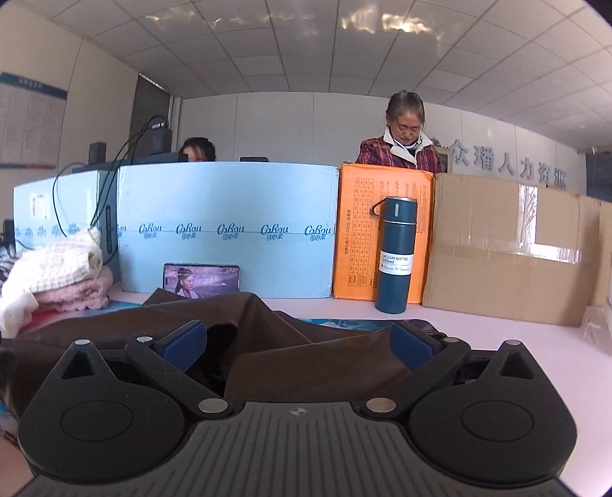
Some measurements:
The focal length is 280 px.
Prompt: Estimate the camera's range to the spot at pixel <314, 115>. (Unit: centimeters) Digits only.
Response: 397.5

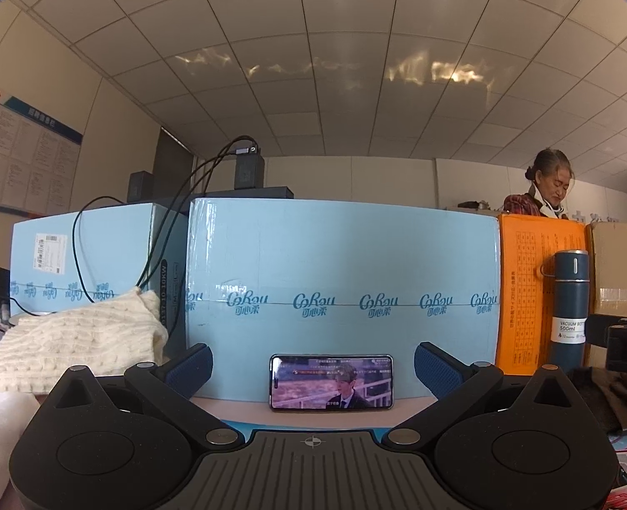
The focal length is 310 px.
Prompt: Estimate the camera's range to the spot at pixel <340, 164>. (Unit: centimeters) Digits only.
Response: 428.6

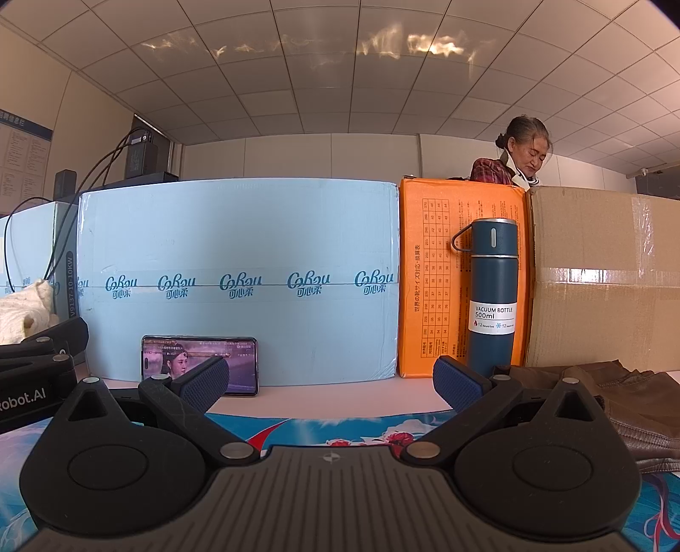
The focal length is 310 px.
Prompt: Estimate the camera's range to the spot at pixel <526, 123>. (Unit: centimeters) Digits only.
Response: 91.9

